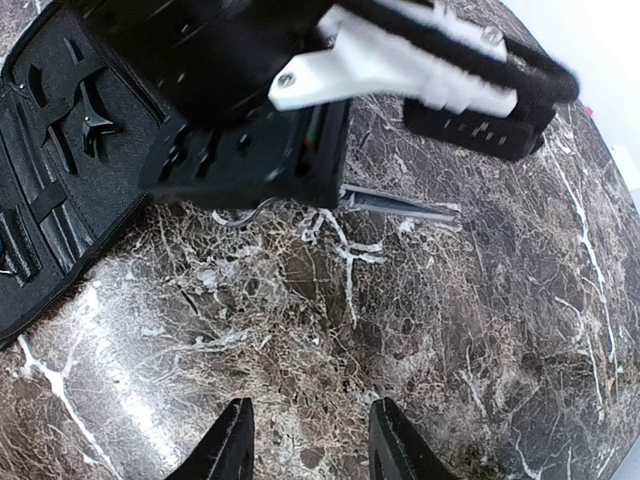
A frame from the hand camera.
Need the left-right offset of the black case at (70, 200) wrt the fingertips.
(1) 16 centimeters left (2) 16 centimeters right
1
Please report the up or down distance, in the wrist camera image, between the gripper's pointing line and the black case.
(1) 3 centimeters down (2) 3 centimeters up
2
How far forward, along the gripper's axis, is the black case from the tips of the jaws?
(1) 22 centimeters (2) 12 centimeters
2
